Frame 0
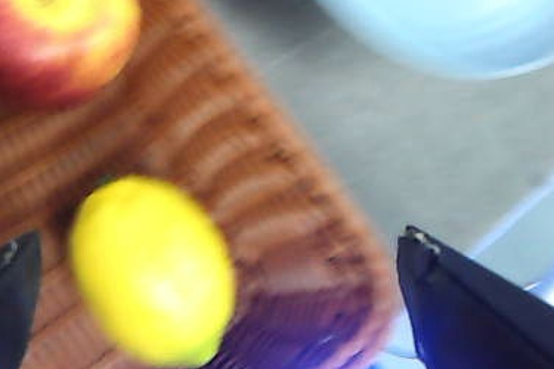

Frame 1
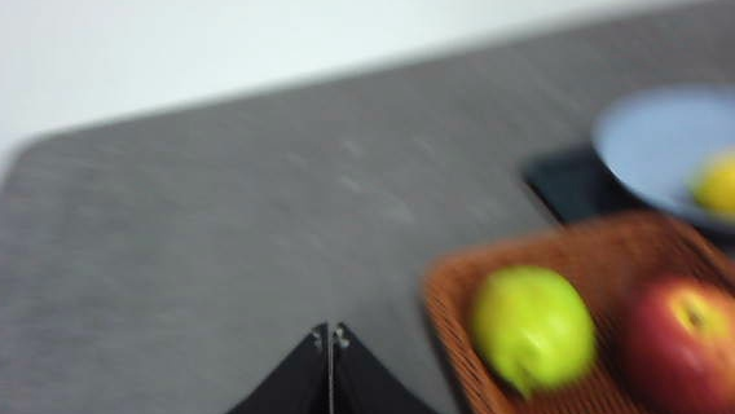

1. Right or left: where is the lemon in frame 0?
left
